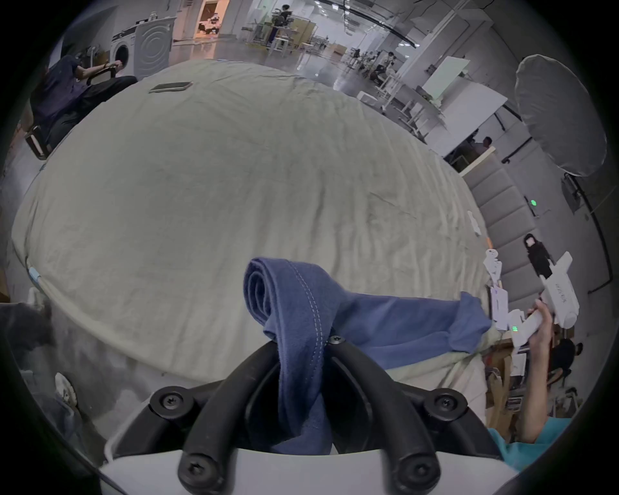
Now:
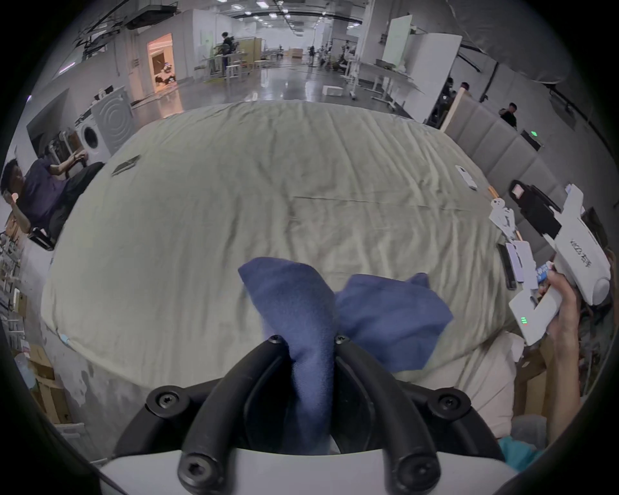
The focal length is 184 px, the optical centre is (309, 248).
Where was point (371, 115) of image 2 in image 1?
[414, 140]
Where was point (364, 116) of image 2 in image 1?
[409, 139]
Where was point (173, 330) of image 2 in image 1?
[237, 298]
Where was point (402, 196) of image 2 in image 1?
[436, 223]
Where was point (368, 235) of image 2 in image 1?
[418, 247]
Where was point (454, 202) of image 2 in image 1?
[464, 241]
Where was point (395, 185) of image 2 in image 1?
[433, 212]
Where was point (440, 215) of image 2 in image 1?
[456, 248]
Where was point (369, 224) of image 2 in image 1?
[418, 238]
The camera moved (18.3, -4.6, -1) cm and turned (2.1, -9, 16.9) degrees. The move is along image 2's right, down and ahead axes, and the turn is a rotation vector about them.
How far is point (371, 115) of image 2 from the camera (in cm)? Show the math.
Same point in image 1: (414, 140)
Lens distortion: too large to triangulate
Depth by eye ≈ 74.5 cm
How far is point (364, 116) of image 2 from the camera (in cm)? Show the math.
Same point in image 1: (409, 139)
Lens distortion: too large to triangulate
Depth by eye ≈ 71.0 cm
